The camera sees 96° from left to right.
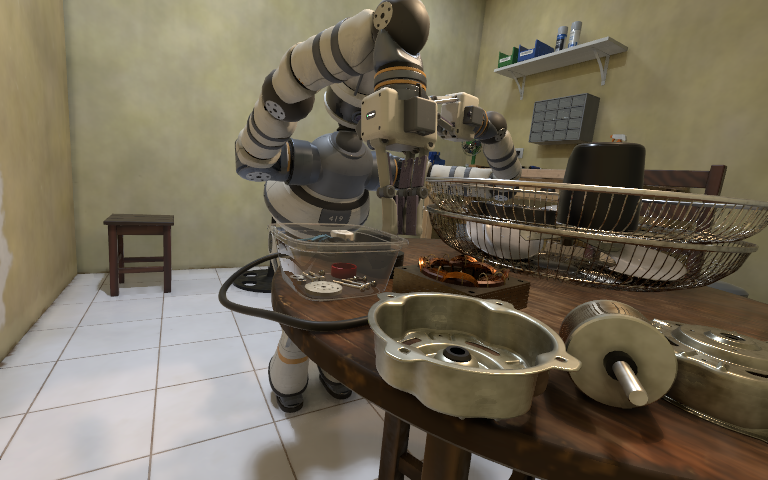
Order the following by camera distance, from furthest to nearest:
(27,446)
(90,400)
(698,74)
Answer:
(698,74) > (90,400) > (27,446)

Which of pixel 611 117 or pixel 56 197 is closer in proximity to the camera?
pixel 56 197

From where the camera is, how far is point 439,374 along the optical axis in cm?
16.7

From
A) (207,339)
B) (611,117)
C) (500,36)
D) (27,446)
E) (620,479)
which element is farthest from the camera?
(500,36)

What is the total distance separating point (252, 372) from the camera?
1.257 meters

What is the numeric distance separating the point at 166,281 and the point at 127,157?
83.8 centimetres

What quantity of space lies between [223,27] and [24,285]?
5.962ft

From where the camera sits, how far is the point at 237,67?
2327mm

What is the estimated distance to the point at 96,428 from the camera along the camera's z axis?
93.2 cm

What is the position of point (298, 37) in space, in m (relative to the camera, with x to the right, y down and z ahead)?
(-0.609, -1.442, 2.483)

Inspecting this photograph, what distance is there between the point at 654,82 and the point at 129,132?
10.461ft

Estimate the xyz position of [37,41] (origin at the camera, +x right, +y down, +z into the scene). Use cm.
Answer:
(-149.9, -85.8, 150.8)

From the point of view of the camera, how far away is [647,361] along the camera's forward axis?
19.7cm

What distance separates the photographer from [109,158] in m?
2.079

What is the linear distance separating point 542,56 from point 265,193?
7.846ft

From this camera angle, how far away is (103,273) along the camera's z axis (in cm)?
216.1

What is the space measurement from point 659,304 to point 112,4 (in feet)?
9.153

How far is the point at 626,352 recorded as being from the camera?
20.0 centimetres

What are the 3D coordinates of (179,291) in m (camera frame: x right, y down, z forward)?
(-1.160, 0.292, 1.979)

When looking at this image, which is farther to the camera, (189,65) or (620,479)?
(189,65)

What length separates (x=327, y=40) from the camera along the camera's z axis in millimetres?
457

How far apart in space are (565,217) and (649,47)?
7.523ft
